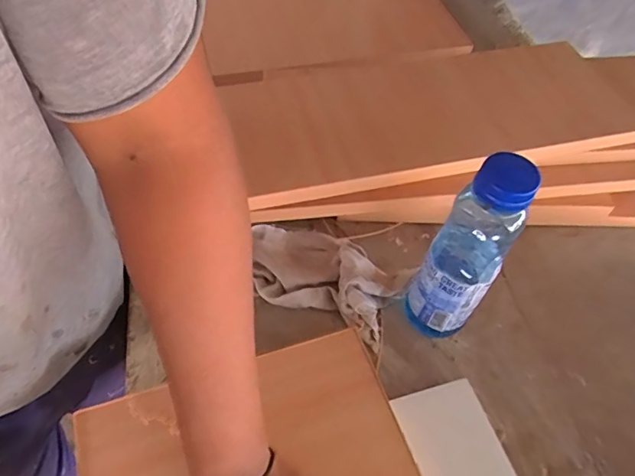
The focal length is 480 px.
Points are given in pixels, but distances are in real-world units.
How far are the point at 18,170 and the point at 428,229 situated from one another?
43.5 cm

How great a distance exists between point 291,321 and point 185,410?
0.198m

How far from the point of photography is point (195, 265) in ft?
0.852

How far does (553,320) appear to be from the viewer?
0.503 m

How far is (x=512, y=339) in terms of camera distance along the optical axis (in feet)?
1.618

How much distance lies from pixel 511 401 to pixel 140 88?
0.416m

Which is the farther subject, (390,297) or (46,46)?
(390,297)

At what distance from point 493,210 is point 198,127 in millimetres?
207

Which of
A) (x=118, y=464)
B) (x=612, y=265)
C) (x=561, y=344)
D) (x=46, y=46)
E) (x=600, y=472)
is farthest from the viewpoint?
(x=612, y=265)

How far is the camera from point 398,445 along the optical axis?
0.375 m

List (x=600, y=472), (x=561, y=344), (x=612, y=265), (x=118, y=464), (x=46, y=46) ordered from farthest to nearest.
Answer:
1. (x=612, y=265)
2. (x=561, y=344)
3. (x=600, y=472)
4. (x=118, y=464)
5. (x=46, y=46)

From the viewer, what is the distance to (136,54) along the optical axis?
0.214 meters

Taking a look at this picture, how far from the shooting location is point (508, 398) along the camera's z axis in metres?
0.456

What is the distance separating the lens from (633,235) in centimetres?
58.3

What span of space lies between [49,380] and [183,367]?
0.215 metres

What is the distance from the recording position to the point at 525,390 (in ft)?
1.510

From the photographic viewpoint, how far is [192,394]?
289 millimetres

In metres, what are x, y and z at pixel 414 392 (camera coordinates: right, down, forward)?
(0.089, 0.142, 0.446)

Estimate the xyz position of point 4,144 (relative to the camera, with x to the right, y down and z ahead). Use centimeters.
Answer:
(-14.8, -4.4, 22.9)

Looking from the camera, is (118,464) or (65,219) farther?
(118,464)

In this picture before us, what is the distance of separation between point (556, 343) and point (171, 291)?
400mm

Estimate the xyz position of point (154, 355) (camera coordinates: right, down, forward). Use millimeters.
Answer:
(-150, 108, 444)
